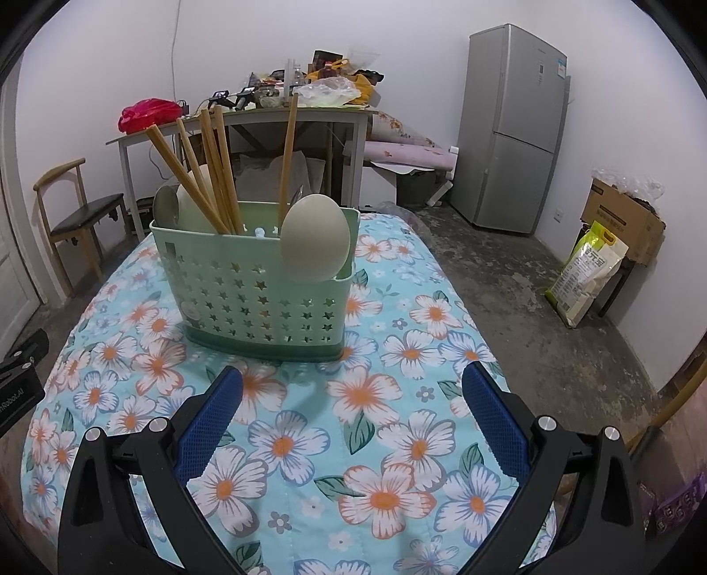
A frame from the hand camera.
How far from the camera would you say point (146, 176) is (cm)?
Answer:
152.0 cm
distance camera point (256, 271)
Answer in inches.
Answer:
7.8 in
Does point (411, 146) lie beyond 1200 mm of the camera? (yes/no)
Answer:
Yes
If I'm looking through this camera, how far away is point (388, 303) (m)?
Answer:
0.338 m
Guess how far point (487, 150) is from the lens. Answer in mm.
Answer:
1536 mm
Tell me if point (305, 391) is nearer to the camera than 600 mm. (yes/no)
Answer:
Yes
